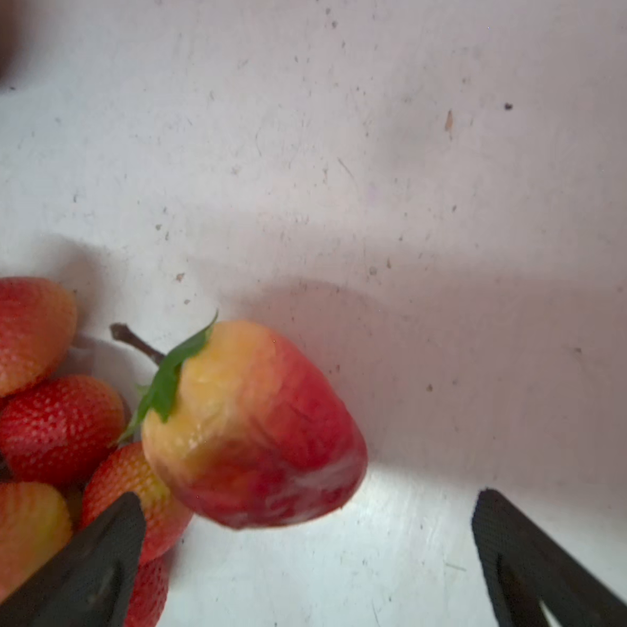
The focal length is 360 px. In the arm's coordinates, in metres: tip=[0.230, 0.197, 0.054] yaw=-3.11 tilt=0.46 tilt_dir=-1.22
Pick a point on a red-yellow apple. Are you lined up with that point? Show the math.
Red-yellow apple: at (256, 427)
Spot straight below the gripper: (305, 495)
Gap right in the picture ≈ -0.012 m
Gap up in the picture ≈ 0.020 m
Picture right, in the arm's axes = (cos(yaw), sin(yaw)) = (cos(-3.11), sin(-3.11)) = (-1.000, -0.032)
Picture up, in the arm's axes = (-sin(yaw), cos(yaw)) = (0.032, -1.000)
Move = gap right × picture right + gap up × picture up = -0.012 × (-1.000, -0.032) + 0.020 × (0.032, -1.000) = (0.013, -0.020) m
New position = tip + move = (0.230, 0.197) + (0.013, -0.020) = (0.243, 0.177) m
Length of the move = √(0.013² + (-0.020)²) = 0.024 m
Lined up (within 0.02 m)? 0.024 ≥ 0.02, so no
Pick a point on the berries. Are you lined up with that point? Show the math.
Berries: at (57, 427)
Spot straight below the gripper: (305, 495)
Gap right in the picture ≈ -0.085 m
Gap up in the picture ≈ 0.012 m
Picture right, in the arm's axes = (cos(yaw), sin(yaw)) = (cos(-3.11), sin(-3.11)) = (-1.000, -0.032)
Picture up, in the arm's axes = (-sin(yaw), cos(yaw)) = (0.032, -1.000)
Move = gap right × picture right + gap up × picture up = -0.085 × (-1.000, -0.032) + 0.012 × (0.032, -1.000) = (0.085, -0.009) m
New position = tip + move = (0.230, 0.197) + (0.085, -0.009) = (0.315, 0.188) m
Length of the move = √(0.085² + (-0.009)²) = 0.085 m
Lined up (within 0.02 m)? 0.085 ≥ 0.02, so no
